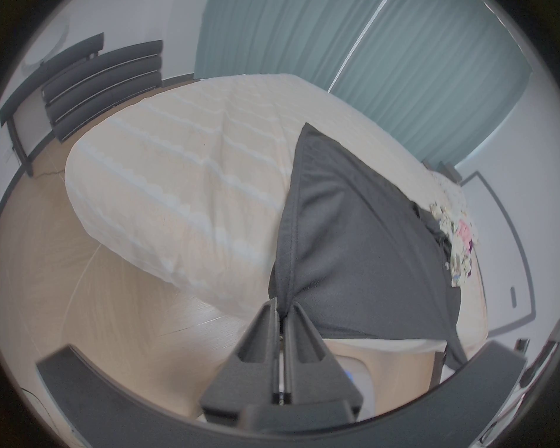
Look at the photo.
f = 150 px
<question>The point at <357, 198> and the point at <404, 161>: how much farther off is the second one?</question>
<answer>around 0.41 m</answer>
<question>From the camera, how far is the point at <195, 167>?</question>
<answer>around 0.18 m</answer>
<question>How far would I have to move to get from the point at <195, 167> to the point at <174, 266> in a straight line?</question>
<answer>around 0.13 m</answer>
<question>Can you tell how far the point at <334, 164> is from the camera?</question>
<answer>around 0.29 m</answer>
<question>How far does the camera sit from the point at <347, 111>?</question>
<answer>around 0.74 m</answer>
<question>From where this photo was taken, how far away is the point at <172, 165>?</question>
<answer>around 0.17 m</answer>
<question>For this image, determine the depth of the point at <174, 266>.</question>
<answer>around 0.15 m</answer>
